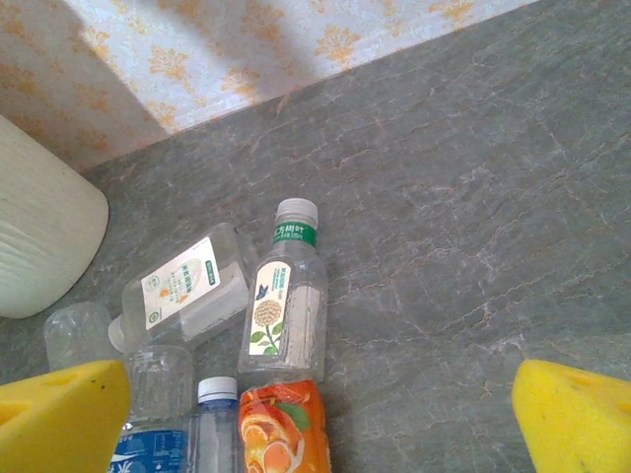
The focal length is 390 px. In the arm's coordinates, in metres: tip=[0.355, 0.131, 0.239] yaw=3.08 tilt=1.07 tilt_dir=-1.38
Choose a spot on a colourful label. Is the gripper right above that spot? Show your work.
Colourful label: pixel (174, 286)
Going straight down, the gripper lands at: (454, 440)
Offset right in the image: about -0.229 m
Offset up in the image: about 0.136 m
Image right, in the arm's axes = (cos(yaw), sin(yaw)) = (cos(3.08), sin(3.08)) = (-0.998, 0.062)
Image up, in the arm's axes = (-sin(yaw), cos(yaw)) = (-0.062, -0.998)
Move = offset right * image right + offset up * image up = -0.229 * (-0.998, 0.062) + 0.136 * (-0.062, -0.998) = (0.220, -0.150) m
New position = tip + move = (0.355, 0.131) + (0.220, -0.150) = (0.575, -0.019) m
Distance to move = sqrt(0.220^2 + (-0.150)^2) = 0.266 m
Lined up (within 0.02 m)? 0.266 >= 0.02, so no
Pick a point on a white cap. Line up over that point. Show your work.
White cap: pixel (215, 388)
Going straight down, the gripper lands at: (454, 440)
Offset right in the image: about -0.175 m
Offset up in the image: about 0.040 m
Image right, in the arm's axes = (cos(yaw), sin(yaw)) = (cos(3.08), sin(3.08)) = (-0.998, 0.062)
Image up, in the arm's axes = (-sin(yaw), cos(yaw)) = (-0.062, -0.998)
Move = offset right * image right + offset up * image up = -0.175 * (-0.998, 0.062) + 0.040 * (-0.062, -0.998) = (0.172, -0.051) m
New position = tip + move = (0.355, 0.131) + (0.172, -0.051) = (0.527, 0.080) m
Distance to move = sqrt(0.172^2 + (-0.051)^2) = 0.179 m
Lined up before the move (within 0.02 m)? 0.179 >= 0.02, so no
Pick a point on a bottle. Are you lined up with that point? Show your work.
Bottle: pixel (286, 320)
Going straight down, the gripper lands at: (454, 440)
Offset right in the image: about -0.101 m
Offset up in the image: about 0.082 m
Image right, in the arm's axes = (cos(yaw), sin(yaw)) = (cos(3.08), sin(3.08)) = (-0.998, 0.062)
Image up, in the arm's axes = (-sin(yaw), cos(yaw)) = (-0.062, -0.998)
Move = offset right * image right + offset up * image up = -0.101 * (-0.998, 0.062) + 0.082 * (-0.062, -0.998) = (0.096, -0.088) m
New position = tip + move = (0.355, 0.131) + (0.096, -0.088) = (0.451, 0.043) m
Distance to move = sqrt(0.096^2 + (-0.088)^2) = 0.130 m
Lined up (within 0.02 m)? 0.130 >= 0.02, so no
